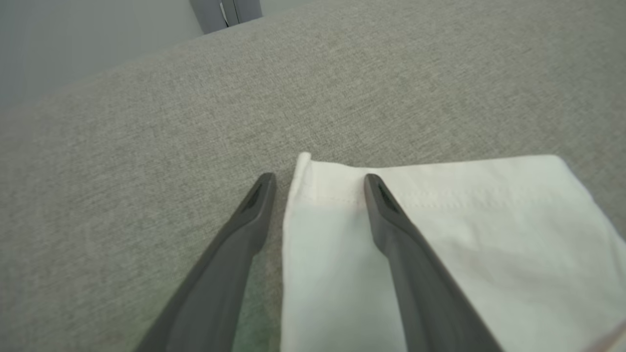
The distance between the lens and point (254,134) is 11.2 cm.
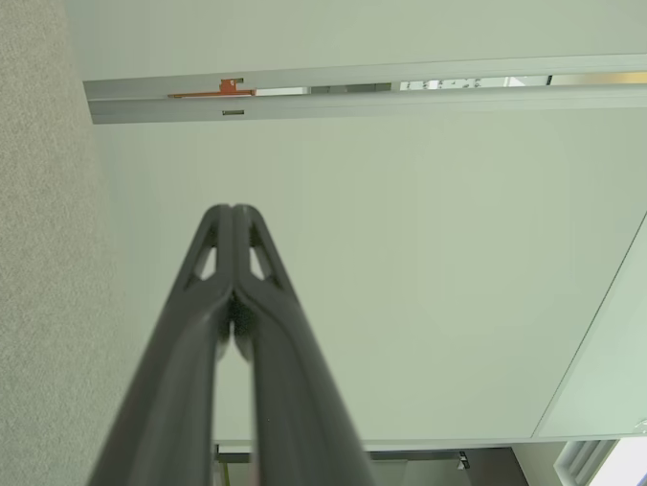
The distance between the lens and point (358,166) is 83.1 cm.
